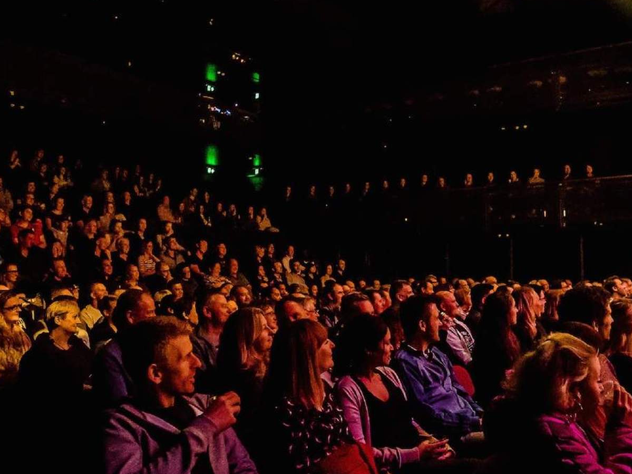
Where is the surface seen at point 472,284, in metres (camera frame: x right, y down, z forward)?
(2.98, 0.91, 11.00)

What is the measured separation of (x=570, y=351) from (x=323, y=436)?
97 cm

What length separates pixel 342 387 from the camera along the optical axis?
2.72m

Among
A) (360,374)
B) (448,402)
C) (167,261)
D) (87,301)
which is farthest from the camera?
(167,261)

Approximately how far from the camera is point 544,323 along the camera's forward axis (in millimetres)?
5685

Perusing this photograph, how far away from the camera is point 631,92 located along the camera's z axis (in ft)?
42.4

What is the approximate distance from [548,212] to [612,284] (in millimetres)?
6343

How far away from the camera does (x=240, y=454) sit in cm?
216

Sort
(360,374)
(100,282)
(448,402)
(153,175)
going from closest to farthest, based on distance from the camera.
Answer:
(360,374), (448,402), (100,282), (153,175)

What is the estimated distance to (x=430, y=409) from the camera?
3.45m

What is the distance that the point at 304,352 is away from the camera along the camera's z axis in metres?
2.33

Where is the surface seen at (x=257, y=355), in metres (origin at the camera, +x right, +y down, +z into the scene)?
(-0.30, 0.63, 3.12)

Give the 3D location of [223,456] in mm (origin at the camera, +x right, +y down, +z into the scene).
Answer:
(-324, 774, 2068)

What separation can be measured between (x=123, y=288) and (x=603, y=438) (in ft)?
23.1

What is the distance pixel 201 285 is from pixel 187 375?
5646 millimetres

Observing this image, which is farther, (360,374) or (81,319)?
(81,319)

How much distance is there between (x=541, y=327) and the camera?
510cm

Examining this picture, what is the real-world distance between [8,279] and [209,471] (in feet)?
22.4

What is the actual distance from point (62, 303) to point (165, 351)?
6.53ft

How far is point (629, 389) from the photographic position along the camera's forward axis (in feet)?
10.1

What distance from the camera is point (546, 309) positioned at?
21.0 ft

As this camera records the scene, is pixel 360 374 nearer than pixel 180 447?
No

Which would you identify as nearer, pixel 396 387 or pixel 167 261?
pixel 396 387
